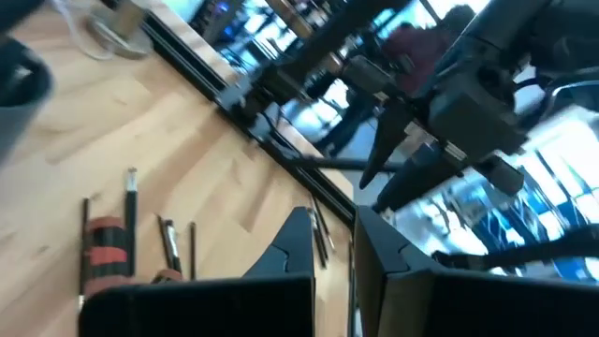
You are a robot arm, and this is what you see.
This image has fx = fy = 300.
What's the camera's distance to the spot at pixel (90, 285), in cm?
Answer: 27.0
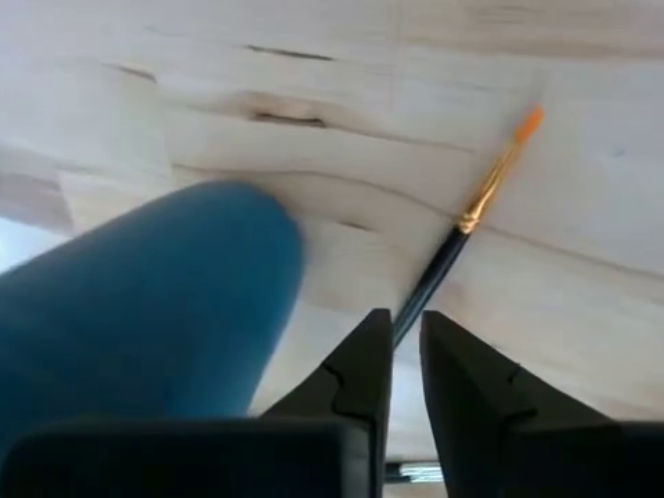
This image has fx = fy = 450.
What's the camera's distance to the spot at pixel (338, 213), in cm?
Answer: 16.6
